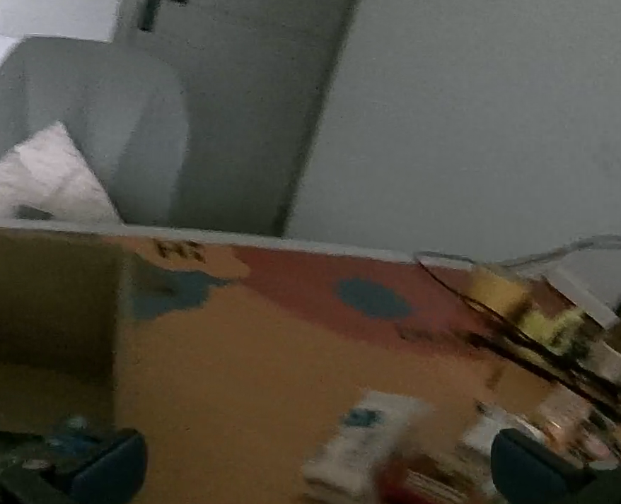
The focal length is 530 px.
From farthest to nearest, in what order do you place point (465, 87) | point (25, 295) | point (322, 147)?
point (322, 147) > point (465, 87) > point (25, 295)

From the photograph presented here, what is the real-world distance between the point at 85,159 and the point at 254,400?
0.88 m

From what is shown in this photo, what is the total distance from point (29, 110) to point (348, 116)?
1218 mm

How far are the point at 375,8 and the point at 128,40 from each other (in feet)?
2.99

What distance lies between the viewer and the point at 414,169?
1543mm

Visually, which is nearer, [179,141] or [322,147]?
[179,141]

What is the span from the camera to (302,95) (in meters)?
2.09

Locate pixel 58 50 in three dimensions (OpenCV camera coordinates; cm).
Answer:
(-54.3, -44.9, 99.6)

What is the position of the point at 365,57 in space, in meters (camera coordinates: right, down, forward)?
(0.199, -0.729, 1.874)

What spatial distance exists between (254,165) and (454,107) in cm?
98.4

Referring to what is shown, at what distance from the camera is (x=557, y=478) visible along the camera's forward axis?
0.10 meters

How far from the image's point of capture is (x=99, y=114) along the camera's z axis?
1057 millimetres

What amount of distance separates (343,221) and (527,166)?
2.762ft

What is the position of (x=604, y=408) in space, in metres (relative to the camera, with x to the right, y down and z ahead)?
(0.324, 0.166, 0.498)

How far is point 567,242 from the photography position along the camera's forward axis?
3.353ft

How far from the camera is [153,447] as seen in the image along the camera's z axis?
0.30m

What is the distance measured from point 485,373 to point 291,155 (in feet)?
5.85

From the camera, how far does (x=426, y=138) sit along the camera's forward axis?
4.944ft

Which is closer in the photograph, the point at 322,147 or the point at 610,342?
the point at 610,342

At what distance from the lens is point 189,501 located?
0.898 ft

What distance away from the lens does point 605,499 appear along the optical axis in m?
0.08

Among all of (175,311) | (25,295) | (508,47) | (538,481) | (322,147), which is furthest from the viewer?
(322,147)
